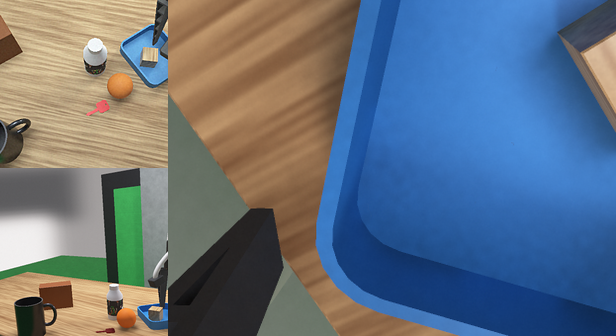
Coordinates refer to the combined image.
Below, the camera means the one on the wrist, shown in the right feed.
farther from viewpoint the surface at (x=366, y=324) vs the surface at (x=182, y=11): the surface at (x=366, y=324)
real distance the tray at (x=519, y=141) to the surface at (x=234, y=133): 0.075 meters
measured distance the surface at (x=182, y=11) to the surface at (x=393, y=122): 0.059 meters
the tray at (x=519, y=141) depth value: 0.121 meters
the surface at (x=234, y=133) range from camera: 0.138 meters
